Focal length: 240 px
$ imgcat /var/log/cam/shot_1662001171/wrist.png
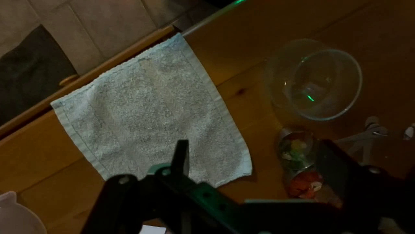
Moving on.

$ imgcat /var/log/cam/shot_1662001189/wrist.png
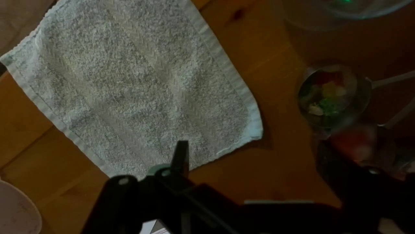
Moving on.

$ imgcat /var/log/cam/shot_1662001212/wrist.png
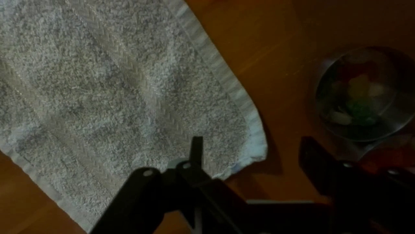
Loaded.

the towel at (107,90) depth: 211 mm.
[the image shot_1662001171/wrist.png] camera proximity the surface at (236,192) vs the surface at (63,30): The surface at (236,192).
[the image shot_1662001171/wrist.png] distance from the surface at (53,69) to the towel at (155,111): 1216 mm.
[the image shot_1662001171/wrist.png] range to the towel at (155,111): 357 mm.
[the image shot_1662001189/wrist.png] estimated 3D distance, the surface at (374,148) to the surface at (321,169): 159 mm.
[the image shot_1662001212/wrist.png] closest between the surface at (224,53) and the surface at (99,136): The surface at (224,53).
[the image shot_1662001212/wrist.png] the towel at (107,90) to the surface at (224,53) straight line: 108 mm.
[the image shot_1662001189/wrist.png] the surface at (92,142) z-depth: 318 mm.
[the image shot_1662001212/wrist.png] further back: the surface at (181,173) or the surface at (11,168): The surface at (11,168).
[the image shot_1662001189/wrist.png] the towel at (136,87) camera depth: 279 mm.
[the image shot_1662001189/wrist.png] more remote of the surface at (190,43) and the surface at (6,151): The surface at (6,151).
